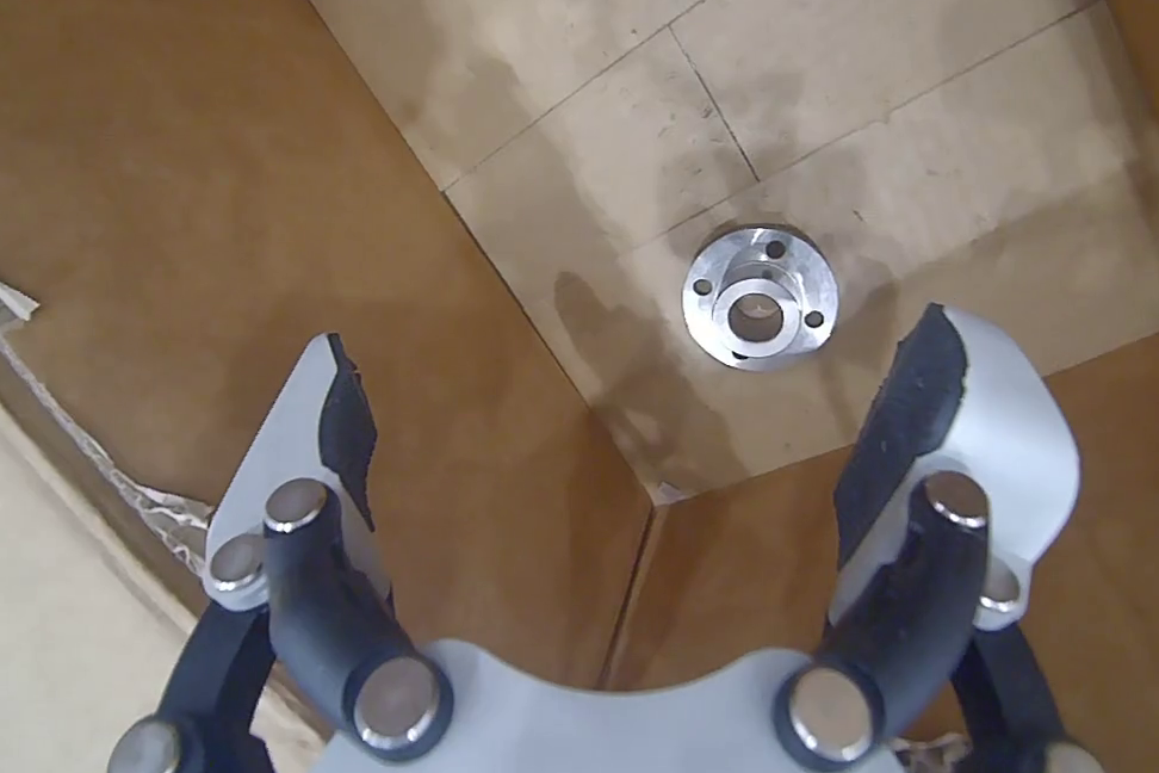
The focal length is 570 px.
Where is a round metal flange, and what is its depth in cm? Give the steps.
Position in the image: (757, 296)
Endpoints: (682, 298), (837, 298)
Size in the image = 837 − 682 = 155 px
Physical size ≈ 5.6 cm
Distance = focal length × physical size ÷ size in the image = 570 × 5.6 ÷ 155 = 20.6 cm
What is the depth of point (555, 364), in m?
0.25
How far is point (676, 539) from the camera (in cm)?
24.7
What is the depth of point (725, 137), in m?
0.20
